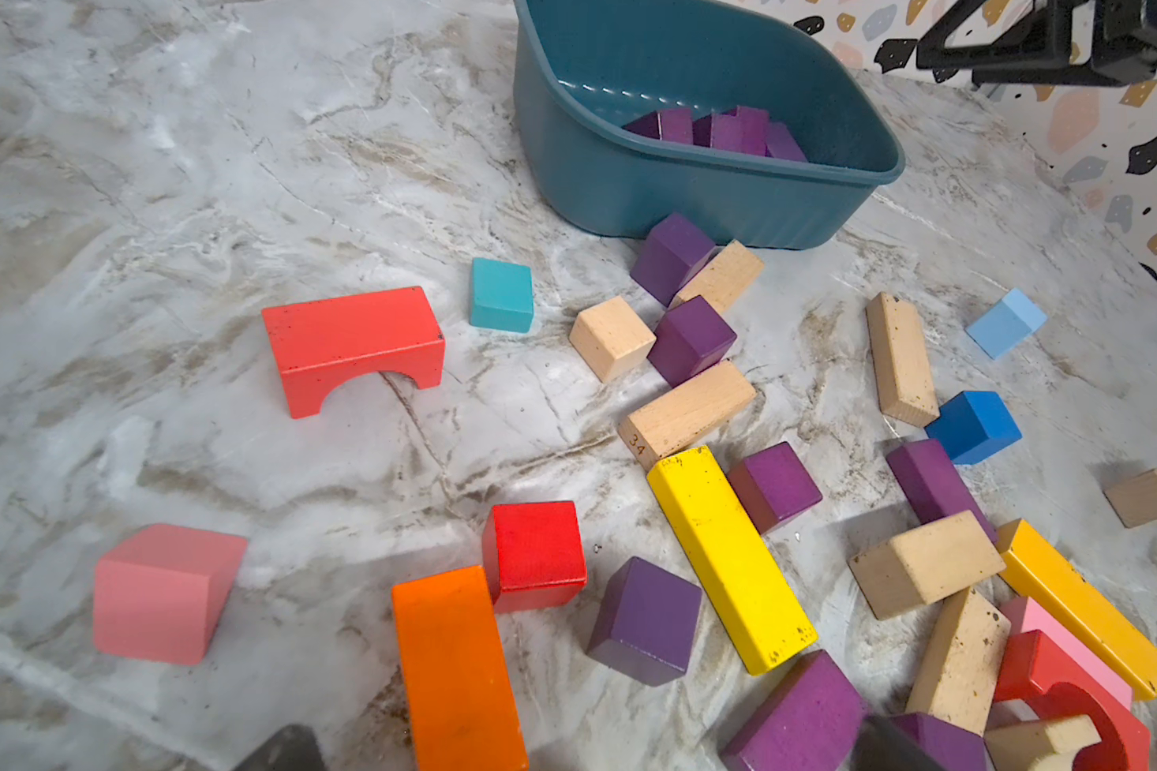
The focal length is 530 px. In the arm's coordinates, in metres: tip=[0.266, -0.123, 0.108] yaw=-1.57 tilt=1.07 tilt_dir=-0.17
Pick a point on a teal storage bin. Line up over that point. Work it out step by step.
Teal storage bin: pixel (658, 193)
Going straight down, the gripper lands at: (519, 765)
Offset right in the image ≈ 0.050 m
Offset up in the image ≈ 0.237 m
Image right, in the arm's axes = (cos(yaw), sin(yaw)) = (cos(-1.57), sin(-1.57)) = (0.001, -1.000)
Image up, in the arm's axes = (-sin(yaw), cos(yaw)) = (1.000, 0.001)
Move = offset right × image right + offset up × image up = 0.050 × (0.001, -1.000) + 0.237 × (1.000, 0.001) = (0.237, -0.050) m
New position = tip + move = (0.266, -0.123) + (0.237, -0.050) = (0.503, -0.173) m
Length of the move = √(0.237² + (-0.050)²) = 0.242 m
Lined up before the move (within 0.02 m)? 0.242 ≥ 0.02, so no
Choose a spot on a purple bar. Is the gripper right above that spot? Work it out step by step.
Purple bar: pixel (795, 738)
Going straight down, the gripper lands at: (519, 765)
Offset right in the image ≈ 0.103 m
Offset up in the image ≈ 0.011 m
Image right, in the arm's axes = (cos(yaw), sin(yaw)) = (cos(-1.57), sin(-1.57)) = (0.001, -1.000)
Image up, in the arm's axes = (-sin(yaw), cos(yaw)) = (1.000, 0.001)
Move = offset right × image right + offset up × image up = 0.103 × (0.001, -1.000) + 0.011 × (1.000, 0.001) = (0.011, -0.103) m
New position = tip + move = (0.266, -0.123) + (0.011, -0.103) = (0.277, -0.226) m
Length of the move = √(0.011² + (-0.103)²) = 0.104 m
Lined up (within 0.02 m)? 0.104 ≥ 0.02, so no
